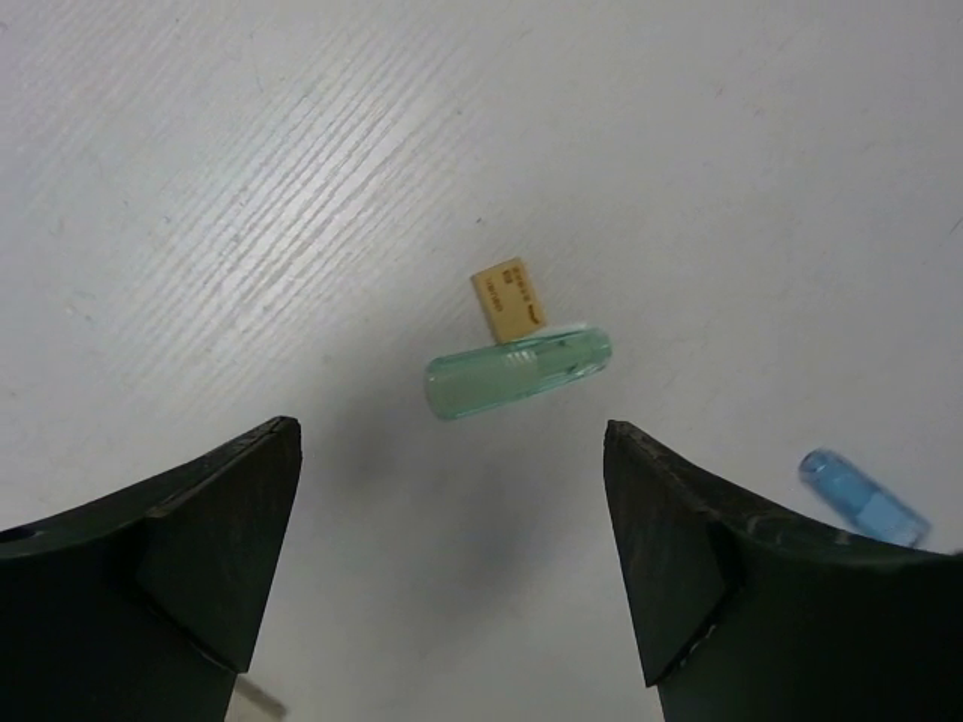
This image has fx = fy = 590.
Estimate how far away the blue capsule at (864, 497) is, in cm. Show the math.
Physical size ≈ 2.5 cm
Edge pixels: (847, 521), (876, 482)
Apparent size = √((876 - 847)² + (521 - 482)²) = 49 px
Depth = focal length × physical size / apparent size = 590 × 2.5 / 49 = 30.1 cm
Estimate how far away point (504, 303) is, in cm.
25.4
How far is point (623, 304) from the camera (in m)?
0.277
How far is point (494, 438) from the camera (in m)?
0.274
